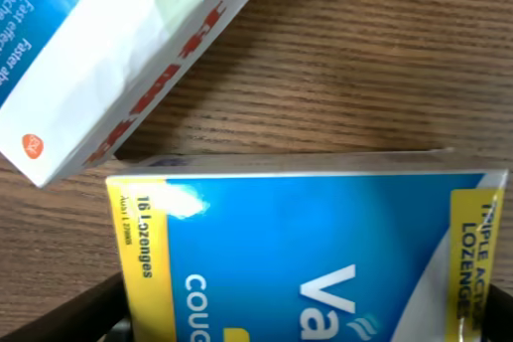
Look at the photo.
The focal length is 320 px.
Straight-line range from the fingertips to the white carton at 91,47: 7.6 centimetres.
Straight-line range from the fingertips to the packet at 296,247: 3.6 centimetres.
